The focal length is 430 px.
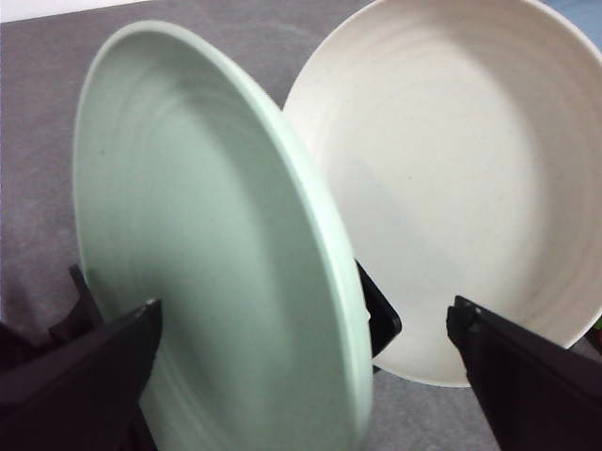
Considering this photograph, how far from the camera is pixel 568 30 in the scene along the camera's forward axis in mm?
167

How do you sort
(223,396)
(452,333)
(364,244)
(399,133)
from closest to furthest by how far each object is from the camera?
(452,333) < (223,396) < (399,133) < (364,244)

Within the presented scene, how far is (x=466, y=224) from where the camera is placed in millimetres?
228

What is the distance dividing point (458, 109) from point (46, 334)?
0.272 metres

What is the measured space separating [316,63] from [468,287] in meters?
0.156

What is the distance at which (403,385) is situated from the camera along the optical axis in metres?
0.280

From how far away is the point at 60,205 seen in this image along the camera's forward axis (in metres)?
0.318

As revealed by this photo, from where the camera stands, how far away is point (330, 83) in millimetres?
265

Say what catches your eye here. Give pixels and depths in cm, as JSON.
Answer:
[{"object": "green plate", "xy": [217, 272], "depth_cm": 17.4}, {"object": "cream-white plate", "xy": [461, 179], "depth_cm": 22.9}]

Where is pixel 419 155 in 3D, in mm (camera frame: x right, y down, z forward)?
(64, -41, 245)

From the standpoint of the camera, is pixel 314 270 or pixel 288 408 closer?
pixel 314 270

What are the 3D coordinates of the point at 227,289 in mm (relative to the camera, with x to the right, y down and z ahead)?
(-32, 26, 171)

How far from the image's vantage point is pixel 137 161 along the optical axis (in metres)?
0.207

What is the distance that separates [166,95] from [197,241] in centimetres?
6.1

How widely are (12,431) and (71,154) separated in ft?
1.052

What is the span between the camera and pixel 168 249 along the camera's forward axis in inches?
7.98

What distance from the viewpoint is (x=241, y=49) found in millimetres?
462

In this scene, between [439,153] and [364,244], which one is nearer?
[439,153]
